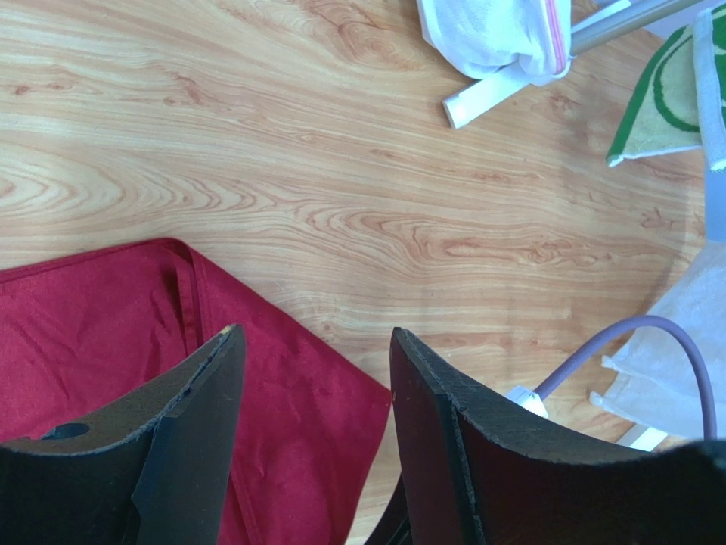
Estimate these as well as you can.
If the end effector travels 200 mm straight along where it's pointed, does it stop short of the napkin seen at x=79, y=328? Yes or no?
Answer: No.
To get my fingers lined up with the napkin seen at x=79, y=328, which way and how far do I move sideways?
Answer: That's 0.163 m left.
